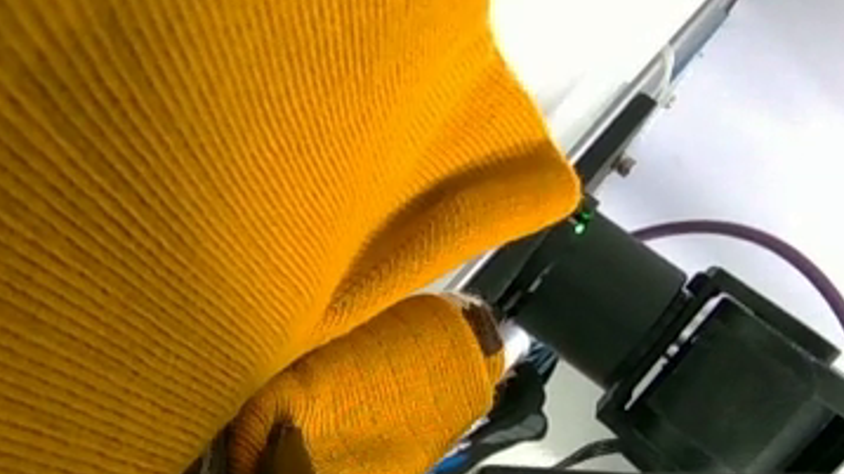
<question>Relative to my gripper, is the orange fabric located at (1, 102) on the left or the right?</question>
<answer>Left, as far as I can tell.</answer>
